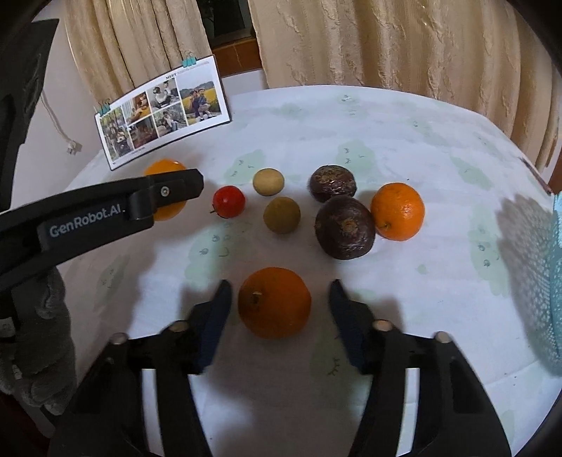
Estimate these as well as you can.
less depth (the point at column 250, row 83 vs the point at column 457, row 201): The point at column 457, row 201
the point at column 316, row 107 observed depth: 0.33 metres
depth at the point at column 451, row 257: 0.12 metres
